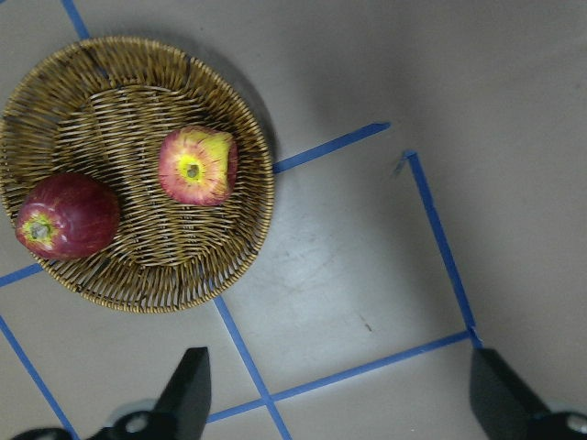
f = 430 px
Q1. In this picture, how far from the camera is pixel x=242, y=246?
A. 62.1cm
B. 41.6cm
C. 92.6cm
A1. B.

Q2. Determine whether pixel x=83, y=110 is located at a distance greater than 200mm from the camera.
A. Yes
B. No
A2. A.

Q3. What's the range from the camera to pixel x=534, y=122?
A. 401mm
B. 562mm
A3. A.

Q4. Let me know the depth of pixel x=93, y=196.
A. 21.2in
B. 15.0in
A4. B.

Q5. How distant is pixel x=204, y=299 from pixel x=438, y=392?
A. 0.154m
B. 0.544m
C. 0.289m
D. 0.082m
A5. C.

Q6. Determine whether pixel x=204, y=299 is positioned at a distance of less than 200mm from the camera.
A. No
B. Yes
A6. A.

